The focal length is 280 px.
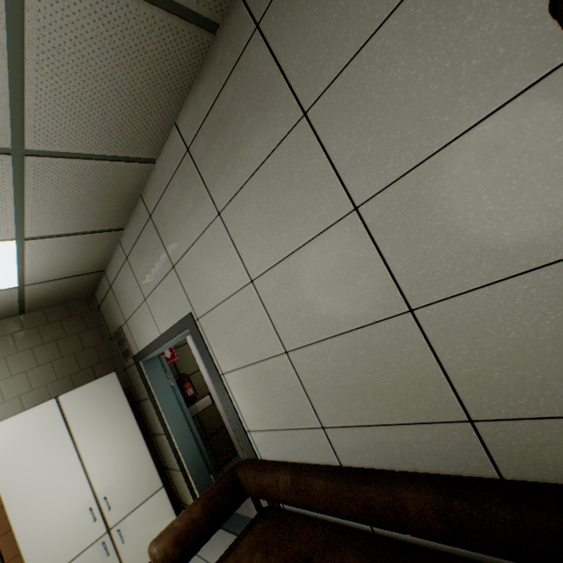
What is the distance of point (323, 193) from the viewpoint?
1.30m

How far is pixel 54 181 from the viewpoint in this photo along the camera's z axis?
1.87m

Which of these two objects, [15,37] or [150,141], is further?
[150,141]

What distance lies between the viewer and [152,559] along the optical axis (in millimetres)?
1656

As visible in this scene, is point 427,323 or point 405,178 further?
point 427,323

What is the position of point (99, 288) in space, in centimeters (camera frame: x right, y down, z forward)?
(-248, 9, 384)

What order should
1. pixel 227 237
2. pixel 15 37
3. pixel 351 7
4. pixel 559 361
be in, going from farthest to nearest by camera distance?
pixel 227 237 > pixel 15 37 > pixel 351 7 > pixel 559 361

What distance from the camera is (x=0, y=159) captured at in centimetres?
155

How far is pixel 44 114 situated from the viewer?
1439 mm

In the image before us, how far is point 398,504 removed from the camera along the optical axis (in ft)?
3.97

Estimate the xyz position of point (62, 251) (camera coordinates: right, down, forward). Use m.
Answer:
(-2.07, -0.29, 2.67)

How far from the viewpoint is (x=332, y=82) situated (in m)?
1.14

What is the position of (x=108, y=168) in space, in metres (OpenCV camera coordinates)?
(-1.21, -0.79, 1.98)

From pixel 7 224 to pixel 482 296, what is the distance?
115 inches

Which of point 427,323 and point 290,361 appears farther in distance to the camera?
point 290,361

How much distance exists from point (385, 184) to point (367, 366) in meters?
0.84

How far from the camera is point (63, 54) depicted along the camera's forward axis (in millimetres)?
1242

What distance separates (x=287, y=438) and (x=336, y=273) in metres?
1.28

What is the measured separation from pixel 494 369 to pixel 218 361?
1.82 metres

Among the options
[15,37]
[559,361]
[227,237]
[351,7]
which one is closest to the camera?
[559,361]

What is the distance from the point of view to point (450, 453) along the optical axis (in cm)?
121

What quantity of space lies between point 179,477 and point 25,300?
285cm

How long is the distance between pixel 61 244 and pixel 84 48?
6.13ft
